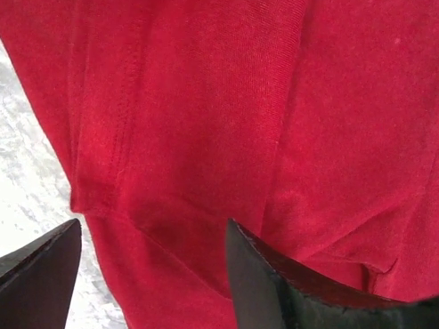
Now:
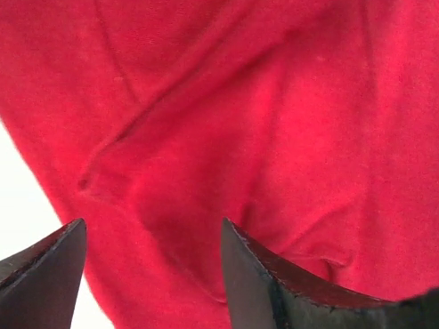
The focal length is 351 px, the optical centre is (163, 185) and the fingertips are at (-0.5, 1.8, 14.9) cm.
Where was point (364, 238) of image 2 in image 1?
[410, 245]
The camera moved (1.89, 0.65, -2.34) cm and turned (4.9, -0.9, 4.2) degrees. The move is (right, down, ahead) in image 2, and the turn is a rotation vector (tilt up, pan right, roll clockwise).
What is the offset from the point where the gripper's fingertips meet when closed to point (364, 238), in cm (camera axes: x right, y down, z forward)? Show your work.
Match in image 1: (410, 245)
Lens distortion: small
Without the rotation = (410, 245) rotated by (-4.9, 0.9, -4.2) degrees = (427, 258)
Parallax in x = 427 - 364 = 63 px
Pixels from centre = 427 - 163 = 264 px
Depth = (focal length * move right - pixels from centre * move ahead) / parallax = (351 * 1.89 - 264 * (-2.34)) / 63 = (663.39 - (-617.76)) / 63 = 1281.15 / 63 = 20.3 cm
Right of the camera = (x - centre x) * depth / focal length = (364 - 163) * 20.3 / 351 = 11.6 cm
Down from the camera = (y - centre y) * depth / focal length = (238 - 185) * 20.3 / 351 = 3.1 cm
From the fingertips = (right, down, depth) - fingertips = (11.6, 3.1, 20.3) - (-0.5, 1.8, 14.9) = (12.1, 1.3, 5.4) cm
Would the fingertips close on that exact spot? no
